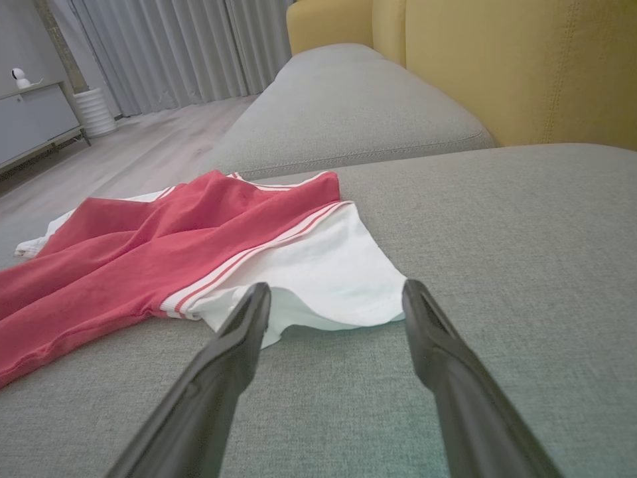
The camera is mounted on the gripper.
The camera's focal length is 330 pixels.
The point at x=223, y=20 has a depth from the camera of 319.4 centimeters.
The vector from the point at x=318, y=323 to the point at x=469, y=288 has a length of 9.3 centimeters.
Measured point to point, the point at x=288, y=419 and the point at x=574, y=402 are 12.7 centimeters apart.
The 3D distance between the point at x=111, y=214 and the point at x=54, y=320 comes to 10.4 centimeters.
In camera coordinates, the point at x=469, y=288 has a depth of 18.9 centimeters.
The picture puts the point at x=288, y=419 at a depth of 14.5 centimeters.
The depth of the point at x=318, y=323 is 17.0 centimeters.
